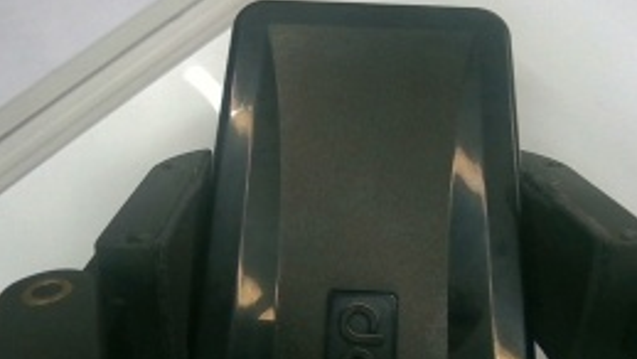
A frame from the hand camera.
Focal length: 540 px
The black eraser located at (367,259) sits 77 mm from the camera.
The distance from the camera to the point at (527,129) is 120 mm.
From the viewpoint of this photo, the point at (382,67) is 88 mm away.
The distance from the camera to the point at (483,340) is 72 mm.
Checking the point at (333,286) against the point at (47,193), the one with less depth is the point at (333,286).
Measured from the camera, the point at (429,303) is 74 mm away.
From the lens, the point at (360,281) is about 75 mm away.
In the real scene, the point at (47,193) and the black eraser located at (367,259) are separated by 84 mm, point to point.
